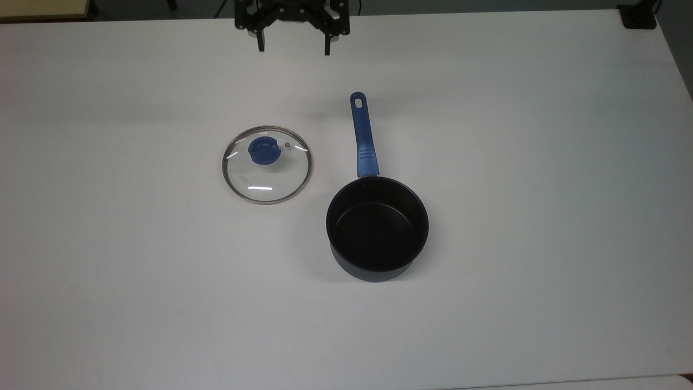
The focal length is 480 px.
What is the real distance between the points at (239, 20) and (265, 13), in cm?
3.5
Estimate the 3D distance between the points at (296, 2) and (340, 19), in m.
0.08
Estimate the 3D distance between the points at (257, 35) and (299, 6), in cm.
8.2
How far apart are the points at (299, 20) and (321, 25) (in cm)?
3.1
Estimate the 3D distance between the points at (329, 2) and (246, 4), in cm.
10.5
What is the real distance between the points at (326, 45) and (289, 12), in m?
0.08
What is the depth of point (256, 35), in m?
0.66
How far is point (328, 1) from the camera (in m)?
0.61
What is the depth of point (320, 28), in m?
0.64
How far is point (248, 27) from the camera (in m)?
0.65
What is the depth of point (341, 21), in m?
0.63
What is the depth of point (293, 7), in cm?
61.2
